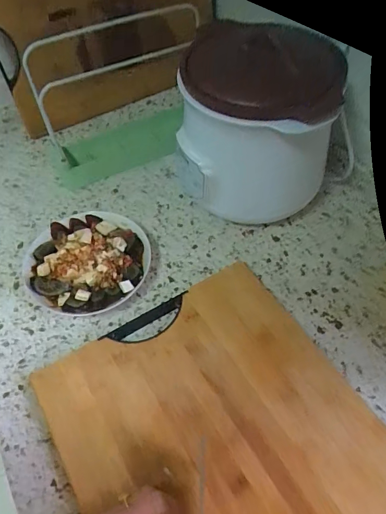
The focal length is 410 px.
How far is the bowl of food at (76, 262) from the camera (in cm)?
55.6
